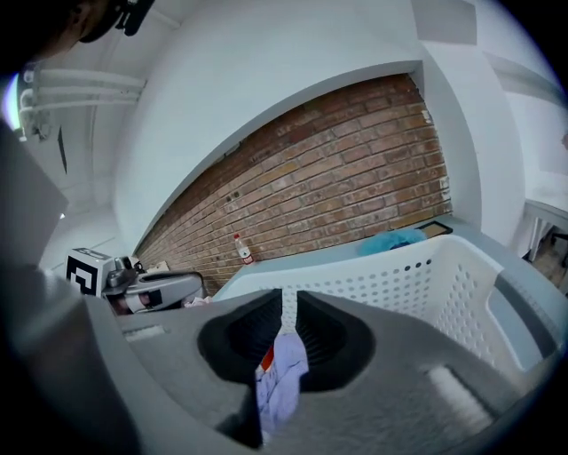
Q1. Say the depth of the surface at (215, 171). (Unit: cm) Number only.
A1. 75

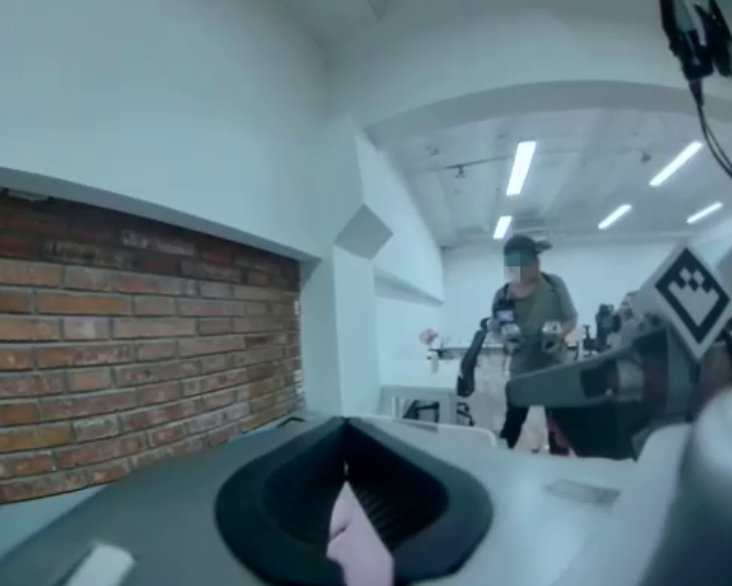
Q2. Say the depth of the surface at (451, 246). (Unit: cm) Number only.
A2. 520

